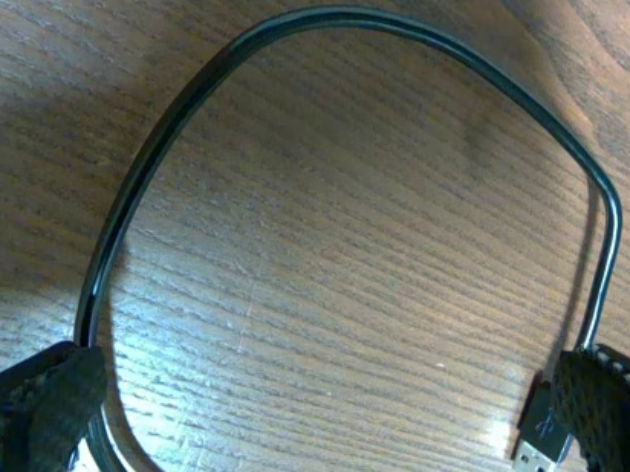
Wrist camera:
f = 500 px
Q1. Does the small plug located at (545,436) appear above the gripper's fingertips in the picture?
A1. No.

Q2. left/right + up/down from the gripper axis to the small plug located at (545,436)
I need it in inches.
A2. To line the gripper up with the small plug located at (545,436) in its own frame, it should move 2.8 in right and 2.8 in down.

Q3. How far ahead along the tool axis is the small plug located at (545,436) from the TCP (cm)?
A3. Roughly 4.2 cm ahead of the tips.

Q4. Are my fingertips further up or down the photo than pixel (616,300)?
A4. The fingertips are further down in the photo.

